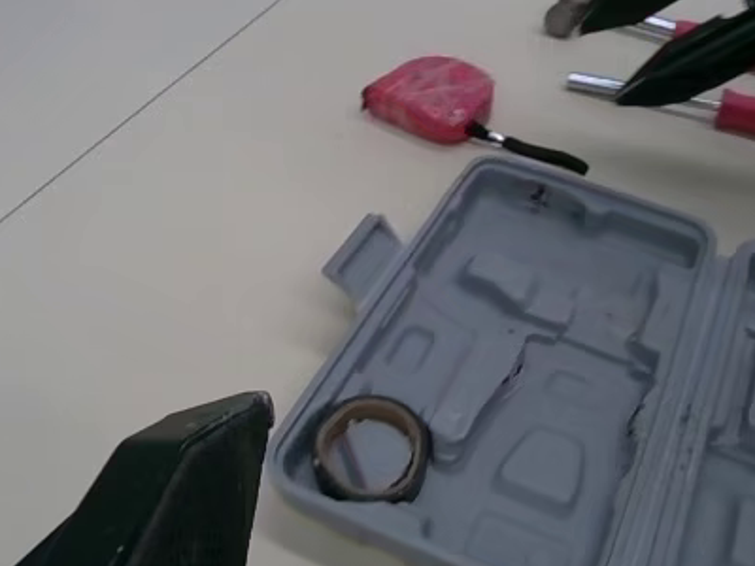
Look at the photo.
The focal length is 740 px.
Report x, y, z in mm for the black tape roll, relative to the camera, with axes x right, y down, z forward.
=> (-35, 22, 262)
